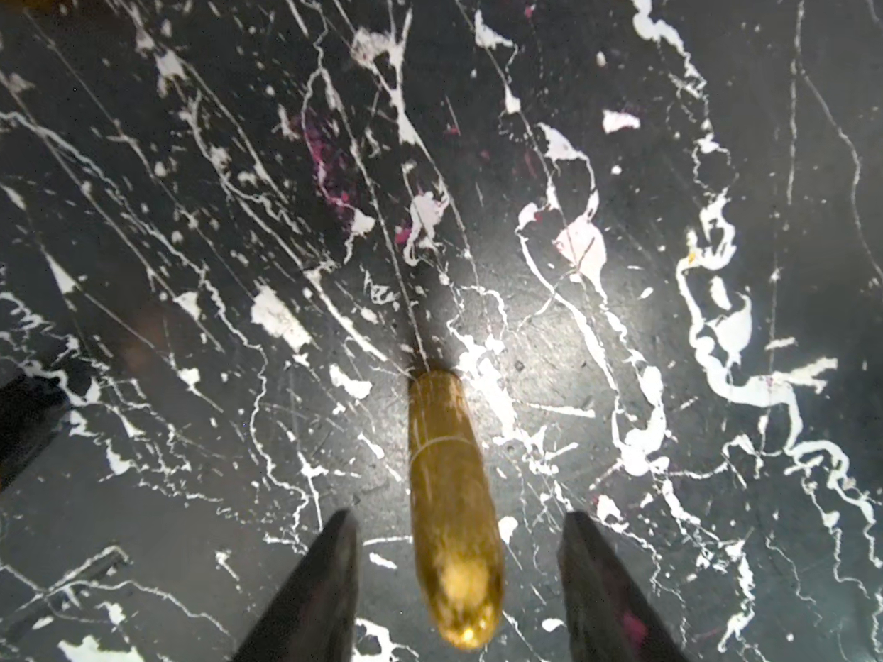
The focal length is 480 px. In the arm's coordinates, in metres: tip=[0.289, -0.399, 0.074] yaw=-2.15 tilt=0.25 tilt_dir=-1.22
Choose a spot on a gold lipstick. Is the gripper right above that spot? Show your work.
Gold lipstick: at (454, 501)
Spot straight below the gripper: (467, 538)
Gap right in the image ≈ -0.002 m
Gap up in the image ≈ 0.003 m
Image right, in the arm's axes = (cos(yaw), sin(yaw)) = (cos(-2.15), sin(-2.15)) = (-0.547, -0.837)
Image up, in the arm's axes = (-sin(yaw), cos(yaw)) = (0.837, -0.547)
Move = gap right × image right + gap up × image up = -0.002 × (-0.547, -0.837) + 0.003 × (0.837, -0.547) = (0.004, 0.000) m
Target = tip + move = (0.289, -0.399) + (0.004, 0.000) = (0.293, -0.399) m
Length of the move = √(0.004² + 0.000²) = 0.004 m
Lined up (within 0.02 m)? 0.004 < 0.02, so yes
